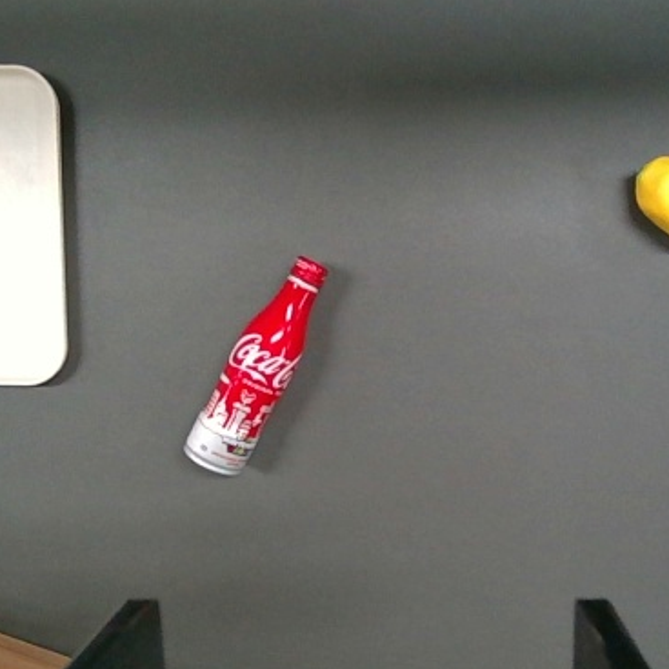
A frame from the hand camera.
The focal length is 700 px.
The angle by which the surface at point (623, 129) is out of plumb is 90°.
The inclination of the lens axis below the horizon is 84°.
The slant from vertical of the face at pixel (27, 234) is 90°.
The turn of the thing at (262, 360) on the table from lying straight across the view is 62°.
